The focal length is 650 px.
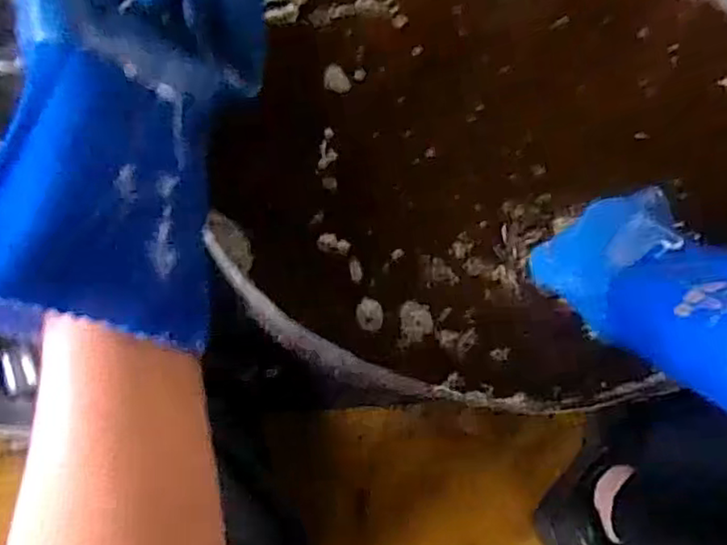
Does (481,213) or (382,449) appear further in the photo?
(382,449)

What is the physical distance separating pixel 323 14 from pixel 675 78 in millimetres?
300

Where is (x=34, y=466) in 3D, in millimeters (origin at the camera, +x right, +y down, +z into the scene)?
(-135, 80, 252)

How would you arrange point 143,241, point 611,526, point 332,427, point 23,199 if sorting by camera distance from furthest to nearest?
point 332,427
point 611,526
point 143,241
point 23,199

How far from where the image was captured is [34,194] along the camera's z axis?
0.23 metres

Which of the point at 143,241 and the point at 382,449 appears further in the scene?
the point at 382,449

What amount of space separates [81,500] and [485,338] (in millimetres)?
332

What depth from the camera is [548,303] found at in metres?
0.51

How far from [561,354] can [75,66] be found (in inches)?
15.51

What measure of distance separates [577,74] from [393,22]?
16.5cm

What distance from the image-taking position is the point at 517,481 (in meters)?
0.81

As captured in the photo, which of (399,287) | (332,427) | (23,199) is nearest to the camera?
(23,199)

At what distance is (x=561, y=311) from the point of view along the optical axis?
51.1 centimetres

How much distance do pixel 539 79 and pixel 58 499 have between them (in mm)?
492

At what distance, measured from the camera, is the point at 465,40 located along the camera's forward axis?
0.56 m

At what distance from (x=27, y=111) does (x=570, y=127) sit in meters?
0.45

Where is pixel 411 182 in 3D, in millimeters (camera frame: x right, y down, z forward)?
(37, -73, 533)

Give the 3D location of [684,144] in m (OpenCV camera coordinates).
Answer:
(0.265, -0.107, 0.574)

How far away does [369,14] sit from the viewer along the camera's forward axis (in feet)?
1.77

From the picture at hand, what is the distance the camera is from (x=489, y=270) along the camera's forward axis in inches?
20.55

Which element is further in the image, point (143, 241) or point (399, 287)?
point (399, 287)

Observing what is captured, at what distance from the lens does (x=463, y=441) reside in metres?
0.83

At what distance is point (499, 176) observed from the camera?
0.55 meters
